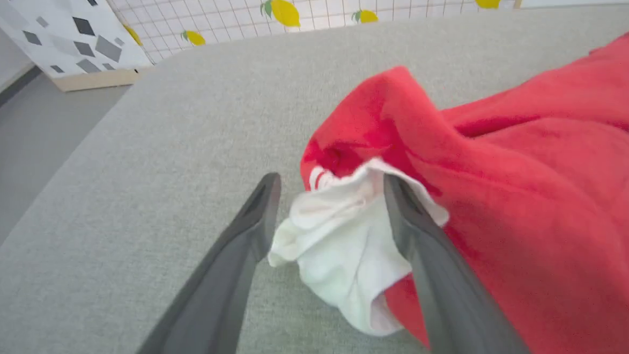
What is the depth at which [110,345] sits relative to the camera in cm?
15.2

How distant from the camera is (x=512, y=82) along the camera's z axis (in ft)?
0.675

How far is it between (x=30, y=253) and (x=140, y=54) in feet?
3.307

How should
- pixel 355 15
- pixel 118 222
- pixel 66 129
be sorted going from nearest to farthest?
pixel 118 222
pixel 355 15
pixel 66 129

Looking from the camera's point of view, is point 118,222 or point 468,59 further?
point 468,59

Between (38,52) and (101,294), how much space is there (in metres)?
1.392

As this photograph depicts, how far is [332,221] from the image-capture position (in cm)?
11.8

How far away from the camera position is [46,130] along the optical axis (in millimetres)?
1020

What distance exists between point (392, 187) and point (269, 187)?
0.047m

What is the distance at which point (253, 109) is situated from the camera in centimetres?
24.6

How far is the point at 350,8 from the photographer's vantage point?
0.745 meters

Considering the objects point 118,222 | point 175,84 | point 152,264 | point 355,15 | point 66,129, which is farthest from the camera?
point 66,129

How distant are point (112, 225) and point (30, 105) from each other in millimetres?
1598

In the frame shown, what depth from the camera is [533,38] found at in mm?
242

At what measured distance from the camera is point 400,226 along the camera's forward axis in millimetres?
86

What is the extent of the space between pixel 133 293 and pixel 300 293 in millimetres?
108

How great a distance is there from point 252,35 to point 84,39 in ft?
2.134

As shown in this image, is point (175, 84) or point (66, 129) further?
point (66, 129)

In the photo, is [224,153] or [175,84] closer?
[224,153]

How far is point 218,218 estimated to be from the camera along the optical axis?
183 millimetres

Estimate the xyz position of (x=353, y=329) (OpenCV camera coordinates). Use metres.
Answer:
(0.019, 0.077, 0.134)

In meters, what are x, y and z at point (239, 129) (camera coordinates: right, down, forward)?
(-0.067, -0.043, 0.233)

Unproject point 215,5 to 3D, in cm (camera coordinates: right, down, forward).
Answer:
(-31.0, -53.6, 77.8)
